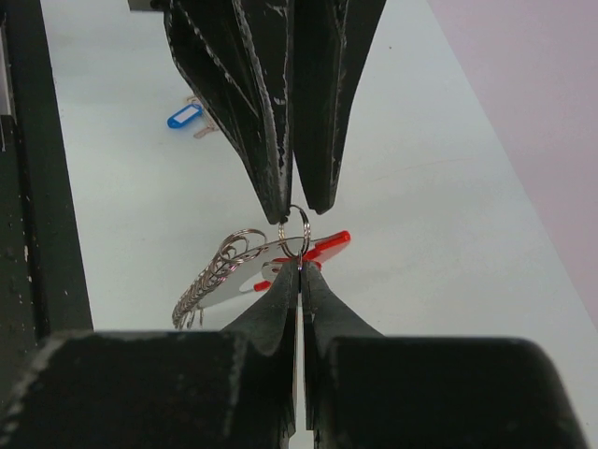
> Work out how far the spot at pixel (106, 205) is from the camera's viewpoint.
a) 37.7cm
b) 18.7cm
c) 76.0cm
a) 37.7cm
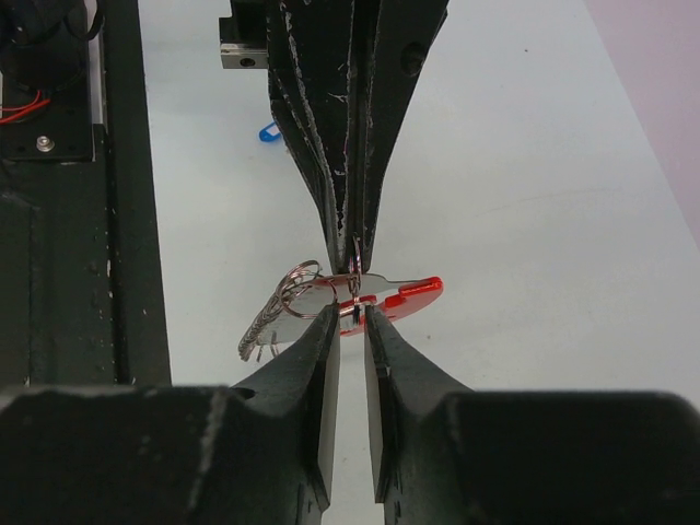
> Work out how far the spot at pixel (539, 219) is from the camera's viewpoint.
a) 75.0cm
b) 53.0cm
b) 53.0cm
